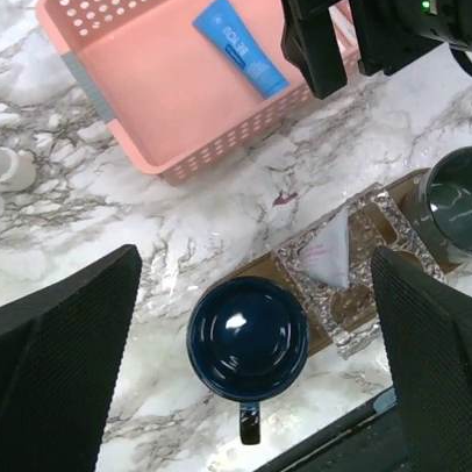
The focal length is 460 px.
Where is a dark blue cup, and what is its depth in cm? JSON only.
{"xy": [247, 337], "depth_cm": 40.6}
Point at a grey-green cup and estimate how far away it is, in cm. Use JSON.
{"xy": [467, 202], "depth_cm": 43.6}
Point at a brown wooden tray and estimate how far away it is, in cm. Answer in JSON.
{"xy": [263, 267], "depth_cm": 42.5}
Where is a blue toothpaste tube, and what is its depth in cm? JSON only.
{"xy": [240, 44], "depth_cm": 47.8}
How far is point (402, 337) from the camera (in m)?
0.12
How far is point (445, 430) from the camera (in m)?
0.09
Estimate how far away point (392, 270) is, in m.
0.12
